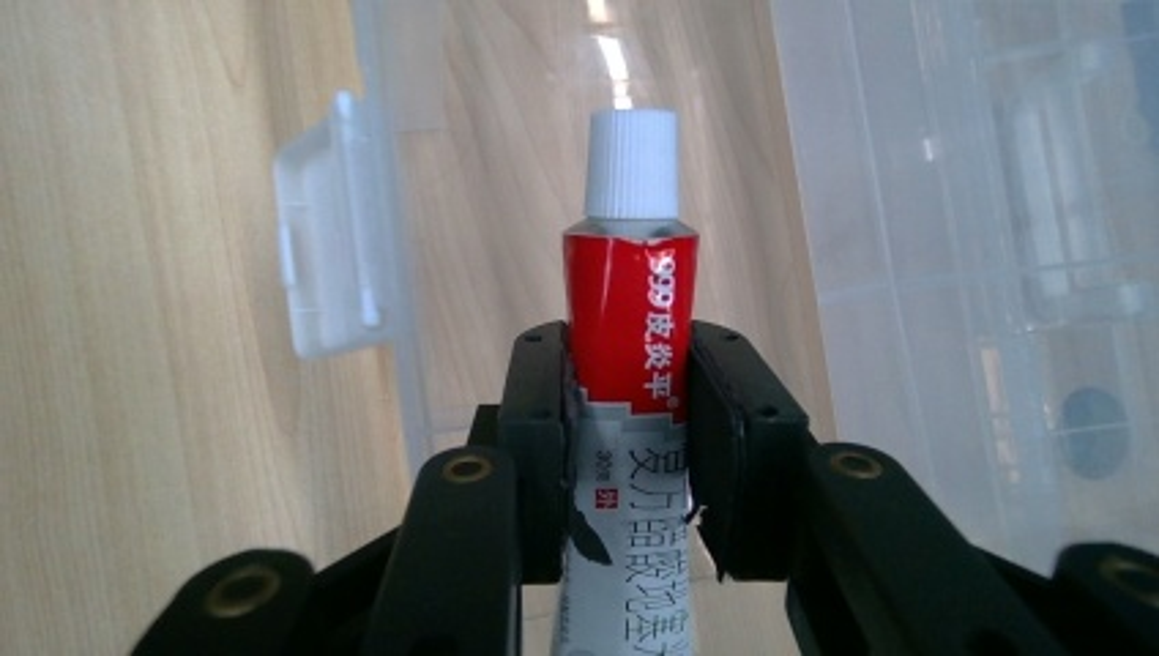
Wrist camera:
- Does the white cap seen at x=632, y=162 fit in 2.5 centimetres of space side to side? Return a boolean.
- True
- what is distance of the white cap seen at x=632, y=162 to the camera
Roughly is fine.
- Roughly 9 centimetres.
